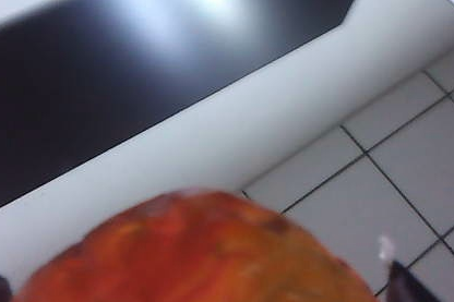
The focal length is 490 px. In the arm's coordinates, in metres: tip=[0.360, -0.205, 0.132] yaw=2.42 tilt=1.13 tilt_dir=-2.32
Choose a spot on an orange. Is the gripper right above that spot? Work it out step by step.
Orange: at (195, 276)
Going straight down, the gripper lands at: (194, 285)
Gap right in the image ≈ 0.001 m
Gap up in the image ≈ -0.004 m
Image right, in the arm's axes = (cos(yaw), sin(yaw)) = (cos(2.42), sin(2.42)) = (-0.751, 0.661)
Image up, in the arm's axes = (-sin(yaw), cos(yaw)) = (-0.661, -0.751)
Move = gap right × image right + gap up × image up = 0.001 × (-0.751, 0.661) + (-0.004) × (-0.661, -0.751) = (0.002, 0.004) m
Target = tip + move = (0.360, -0.205) + (0.002, 0.004) = (0.362, -0.201) m
Distance to move = √(0.002² + 0.004²) = 0.004 m
Lined up (within 0.02 m)? 0.004 < 0.02, so yes
